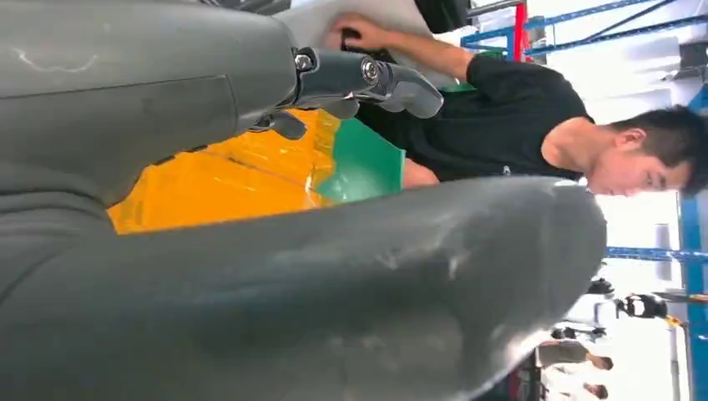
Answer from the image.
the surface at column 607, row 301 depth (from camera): 1.47 m
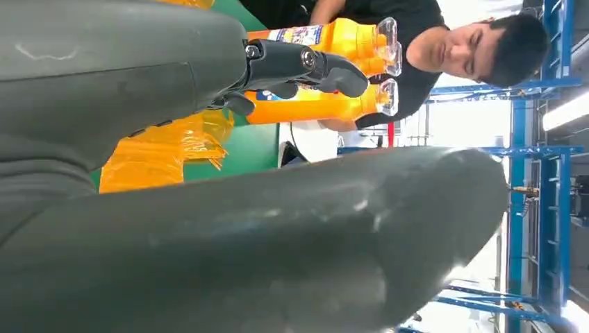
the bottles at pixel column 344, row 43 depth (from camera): 0.36 m
